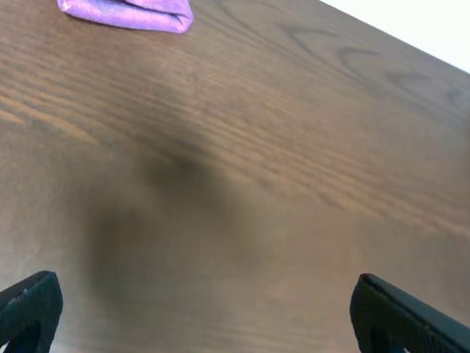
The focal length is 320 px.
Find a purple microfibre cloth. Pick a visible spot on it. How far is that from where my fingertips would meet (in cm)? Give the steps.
Where the fingertips would meet: at (200, 289), depth ≈ 9.5 cm
Purple microfibre cloth: at (145, 18), depth ≈ 33.3 cm
Ahead = object depth − fingertip depth = 33.3 − 9.5 = 23.8 cm
Right of the fingertips ≈ -6.0 cm
Down from the fingertips ≈ -20.1 cm
Distance = √(ahead² + right² + down²) = √(23.8² + (-6.0)² + (-20.1)²) = 31.7 cm
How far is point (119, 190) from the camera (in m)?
0.277
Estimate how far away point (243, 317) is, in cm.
27.9
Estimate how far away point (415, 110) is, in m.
0.493
